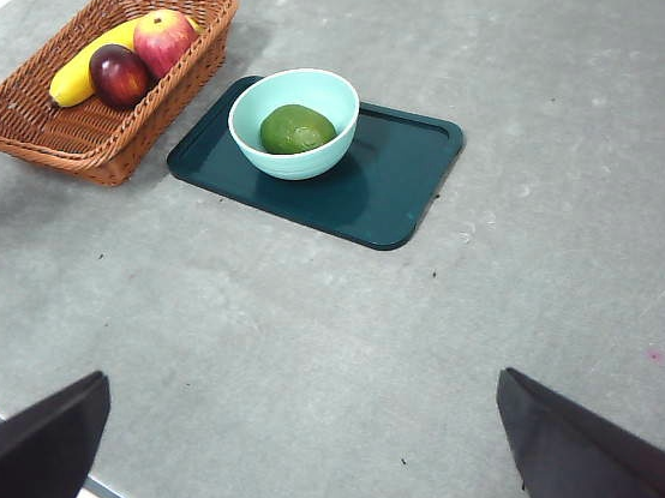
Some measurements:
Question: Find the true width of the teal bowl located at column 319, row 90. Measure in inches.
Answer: 4.6in

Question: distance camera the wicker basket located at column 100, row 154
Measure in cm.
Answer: 48.8cm

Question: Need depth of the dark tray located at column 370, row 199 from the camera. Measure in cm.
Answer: 49.0cm

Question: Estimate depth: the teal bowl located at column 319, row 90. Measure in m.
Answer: 0.516m

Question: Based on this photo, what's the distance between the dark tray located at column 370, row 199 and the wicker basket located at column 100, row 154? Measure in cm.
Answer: 24.7cm

